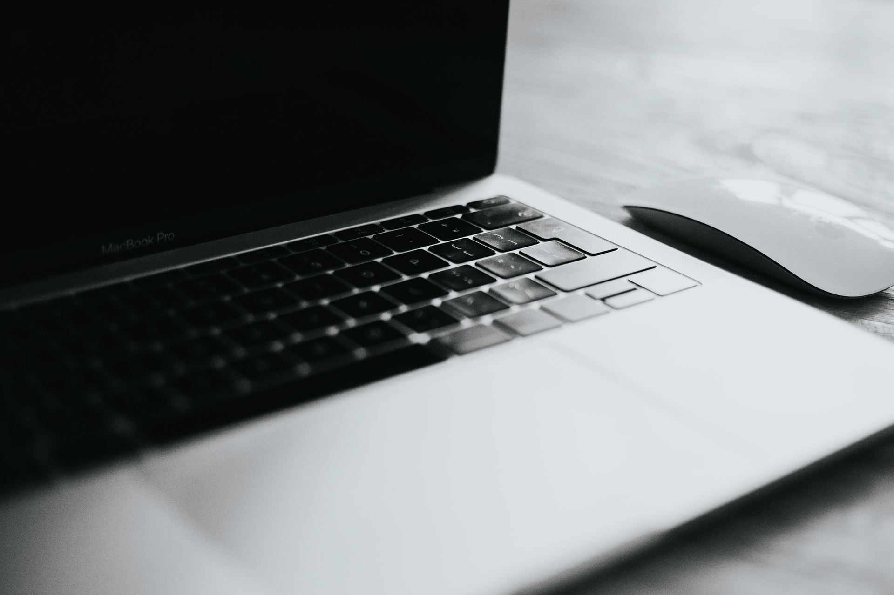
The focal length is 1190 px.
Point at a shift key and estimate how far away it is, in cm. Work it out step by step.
Location: (595, 270)
Opposite edges: (540, 280), (650, 260)
Size in pixels = √((650 - 540)² + (280 - 260)²) = 112 px
Real size ≈ 3.7 cm
Depth = focal length × real size / size in pixels = 1190 × 3.7 / 112 = 39.3 cm
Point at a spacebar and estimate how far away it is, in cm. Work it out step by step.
Location: (301, 391)
Opposite edges: (147, 436), (440, 356)
Size in pixels = √((440 - 147)² + (436 - 356)²) = 304 px
Real size ≈ 8.3 cm
Depth = focal length × real size / size in pixels = 1190 × 8.3 / 304 = 32.5 cm
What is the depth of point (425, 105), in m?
0.448
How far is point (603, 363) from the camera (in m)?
0.346
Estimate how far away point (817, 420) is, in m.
0.325
